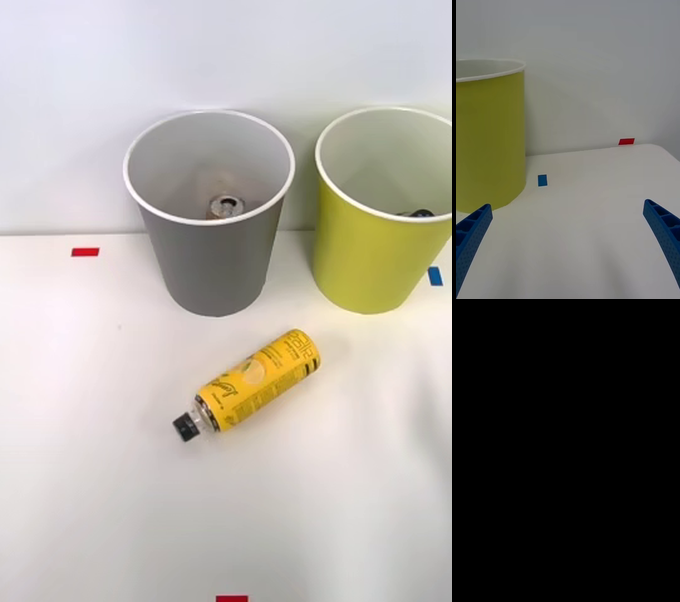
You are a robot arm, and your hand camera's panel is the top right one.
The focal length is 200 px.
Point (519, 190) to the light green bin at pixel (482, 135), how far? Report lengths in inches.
6.2 in
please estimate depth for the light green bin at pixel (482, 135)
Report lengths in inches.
10.7 in
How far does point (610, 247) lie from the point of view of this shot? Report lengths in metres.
0.300 m
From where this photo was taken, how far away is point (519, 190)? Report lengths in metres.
0.393 m
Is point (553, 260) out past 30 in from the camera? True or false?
false
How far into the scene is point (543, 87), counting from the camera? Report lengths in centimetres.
43.8 cm
